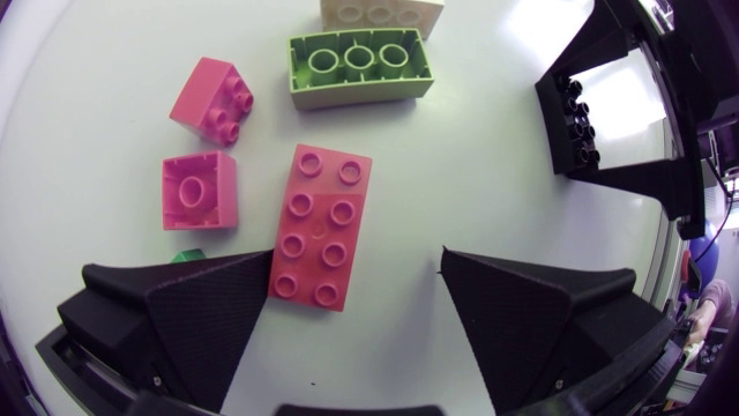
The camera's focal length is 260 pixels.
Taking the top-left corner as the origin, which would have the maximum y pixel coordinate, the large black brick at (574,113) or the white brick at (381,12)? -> the large black brick
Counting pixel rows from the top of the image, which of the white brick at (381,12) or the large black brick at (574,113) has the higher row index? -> the large black brick
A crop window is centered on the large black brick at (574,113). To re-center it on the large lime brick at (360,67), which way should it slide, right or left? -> left
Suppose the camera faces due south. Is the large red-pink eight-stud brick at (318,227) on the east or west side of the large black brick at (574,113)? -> east
